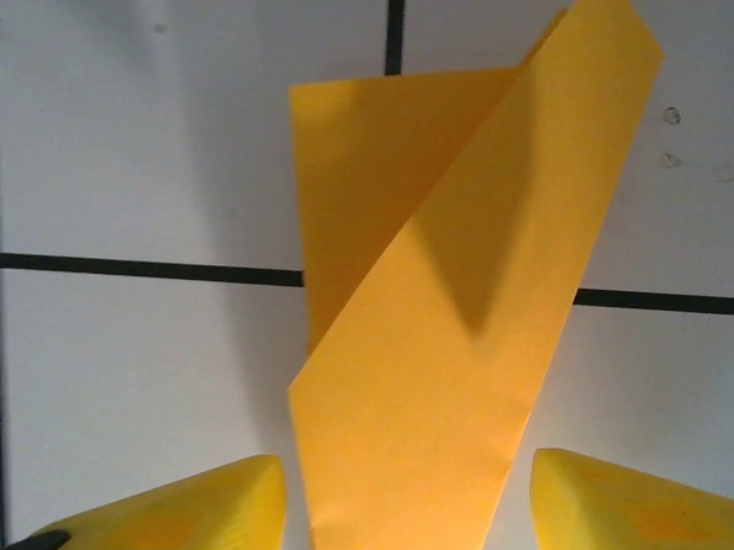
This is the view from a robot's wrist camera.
**displacement to the orange-yellow paper at pixel (457,190), fingertip origin, gripper axes
Measure in centimeters. Digits only. Positive means right and up and forward.**
[+1.0, +4.9, +2.8]

